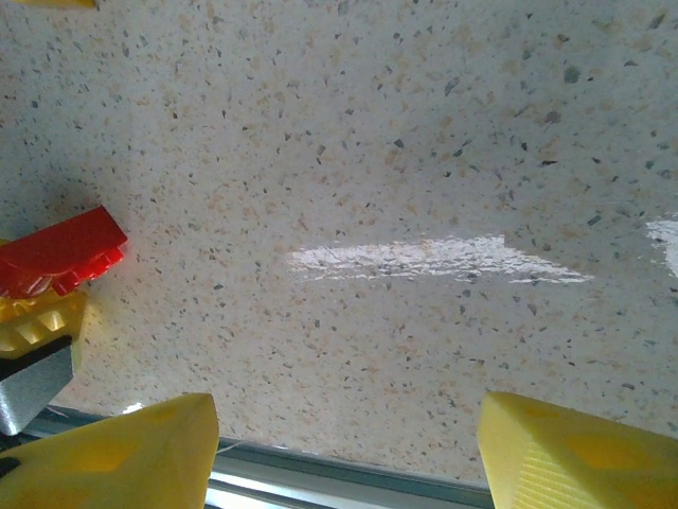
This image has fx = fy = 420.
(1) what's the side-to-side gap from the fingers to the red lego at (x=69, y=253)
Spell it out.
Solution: Eleven centimetres left
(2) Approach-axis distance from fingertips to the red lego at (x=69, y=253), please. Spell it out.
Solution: Eight centimetres
